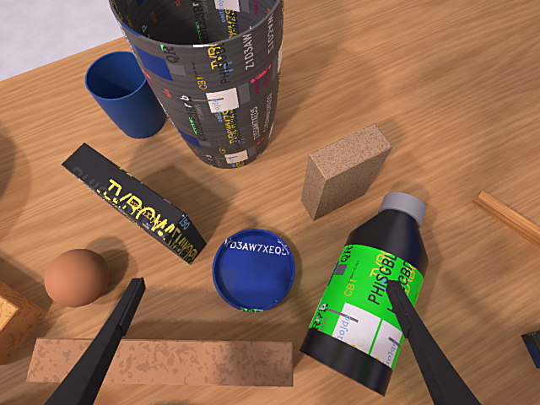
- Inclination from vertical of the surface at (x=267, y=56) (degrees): 1 degree
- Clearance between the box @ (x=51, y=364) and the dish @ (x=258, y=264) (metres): 0.019 metres
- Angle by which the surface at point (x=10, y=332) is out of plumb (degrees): 0 degrees
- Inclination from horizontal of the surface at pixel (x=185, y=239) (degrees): 90 degrees
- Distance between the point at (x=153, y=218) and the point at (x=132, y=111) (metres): 0.110 metres
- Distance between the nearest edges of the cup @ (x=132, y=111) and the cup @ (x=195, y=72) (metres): 0.014 metres
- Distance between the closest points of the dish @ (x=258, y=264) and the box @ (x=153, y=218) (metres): 0.012 metres
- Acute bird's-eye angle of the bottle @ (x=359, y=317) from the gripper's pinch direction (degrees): 64 degrees
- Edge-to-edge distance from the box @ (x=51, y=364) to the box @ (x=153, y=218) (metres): 0.053 metres
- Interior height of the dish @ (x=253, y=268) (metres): 0.007 metres
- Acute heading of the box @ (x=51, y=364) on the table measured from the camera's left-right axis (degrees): 1 degree
